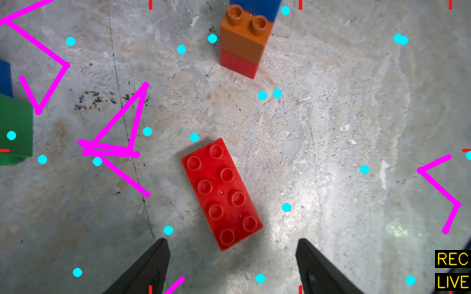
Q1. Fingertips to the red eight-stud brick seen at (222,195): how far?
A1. 2.8 cm.

